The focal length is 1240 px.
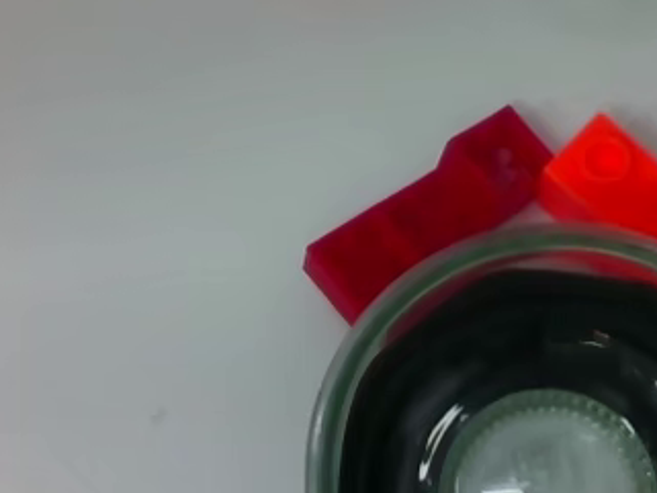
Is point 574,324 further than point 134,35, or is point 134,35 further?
point 134,35

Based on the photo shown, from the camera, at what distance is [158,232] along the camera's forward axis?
0.810 ft

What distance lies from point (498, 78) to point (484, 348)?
6.2cm

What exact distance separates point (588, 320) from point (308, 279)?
0.186 feet

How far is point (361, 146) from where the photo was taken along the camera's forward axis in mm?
248

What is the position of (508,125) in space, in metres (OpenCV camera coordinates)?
(0.035, -0.023, 0.239)

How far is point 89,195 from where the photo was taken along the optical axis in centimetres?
25.1

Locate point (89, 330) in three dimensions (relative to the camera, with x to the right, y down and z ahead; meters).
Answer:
(-0.045, 0.016, 0.242)

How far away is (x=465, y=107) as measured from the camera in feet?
0.814

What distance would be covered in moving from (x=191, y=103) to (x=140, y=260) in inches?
1.34

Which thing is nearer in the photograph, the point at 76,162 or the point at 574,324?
the point at 574,324

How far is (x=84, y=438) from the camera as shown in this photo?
0.236 m

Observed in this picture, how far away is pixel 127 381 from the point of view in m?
0.238

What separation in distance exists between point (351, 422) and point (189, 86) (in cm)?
8.3

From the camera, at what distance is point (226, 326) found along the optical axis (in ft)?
0.787

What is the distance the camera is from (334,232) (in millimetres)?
236

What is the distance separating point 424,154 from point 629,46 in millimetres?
48

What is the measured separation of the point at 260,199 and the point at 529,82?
0.059m

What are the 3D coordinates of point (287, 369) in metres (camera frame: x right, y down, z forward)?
(-0.008, 0.023, 0.236)

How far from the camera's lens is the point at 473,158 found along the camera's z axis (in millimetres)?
237

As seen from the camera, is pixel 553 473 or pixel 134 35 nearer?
pixel 553 473
